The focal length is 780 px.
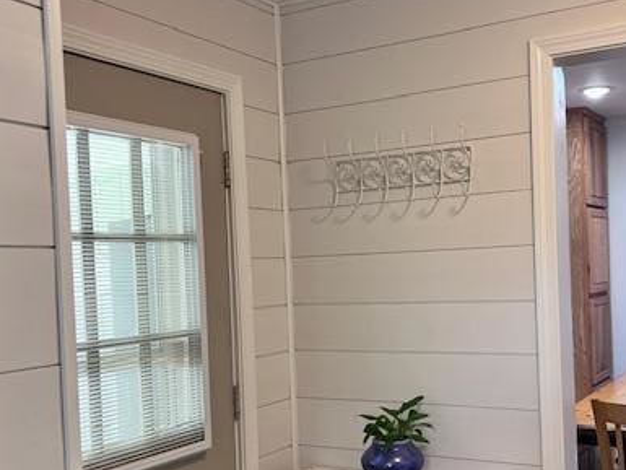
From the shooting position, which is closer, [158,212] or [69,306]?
[69,306]

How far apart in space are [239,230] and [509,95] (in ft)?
3.16

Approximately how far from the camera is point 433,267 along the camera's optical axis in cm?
256

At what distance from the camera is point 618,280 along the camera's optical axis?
17.8 ft

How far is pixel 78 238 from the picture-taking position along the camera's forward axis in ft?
6.88

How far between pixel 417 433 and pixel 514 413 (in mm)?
323

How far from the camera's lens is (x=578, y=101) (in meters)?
4.80

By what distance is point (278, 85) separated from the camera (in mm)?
2860

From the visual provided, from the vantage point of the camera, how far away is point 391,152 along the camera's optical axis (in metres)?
2.65

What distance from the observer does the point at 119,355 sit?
7.15 ft

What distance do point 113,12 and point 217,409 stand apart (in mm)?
1211

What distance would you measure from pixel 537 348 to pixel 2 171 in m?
1.66

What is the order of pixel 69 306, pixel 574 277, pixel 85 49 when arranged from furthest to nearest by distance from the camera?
pixel 574 277 → pixel 85 49 → pixel 69 306

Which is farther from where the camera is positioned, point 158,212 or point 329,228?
point 329,228

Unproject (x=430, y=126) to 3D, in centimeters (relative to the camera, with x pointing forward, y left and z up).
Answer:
(258, -39, 36)

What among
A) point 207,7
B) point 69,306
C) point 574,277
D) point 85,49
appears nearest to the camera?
point 69,306

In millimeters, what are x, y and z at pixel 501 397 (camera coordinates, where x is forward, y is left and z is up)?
(2414, -598, -516)

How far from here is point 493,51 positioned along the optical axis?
2466 mm

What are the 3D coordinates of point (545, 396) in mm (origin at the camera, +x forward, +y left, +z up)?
(2326, -714, -493)

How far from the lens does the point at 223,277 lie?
2.55m

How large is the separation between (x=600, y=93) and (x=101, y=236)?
11.1ft

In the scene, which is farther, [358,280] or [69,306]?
[358,280]

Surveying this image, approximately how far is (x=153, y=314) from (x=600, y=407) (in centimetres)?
185
